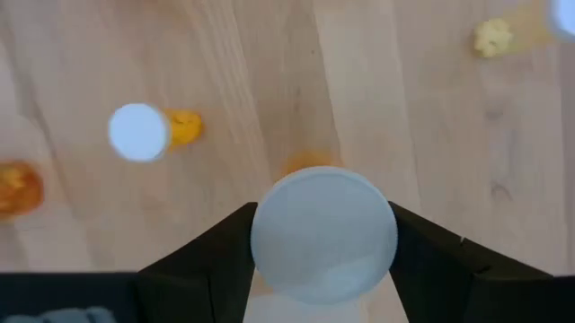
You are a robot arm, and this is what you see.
> For a two-finger grasp, how wide is the white cap at x=138, y=125?
2.7 centimetres
> Where along the depth axis is the white cap at x=138, y=125, counting from the camera?
12.8 centimetres
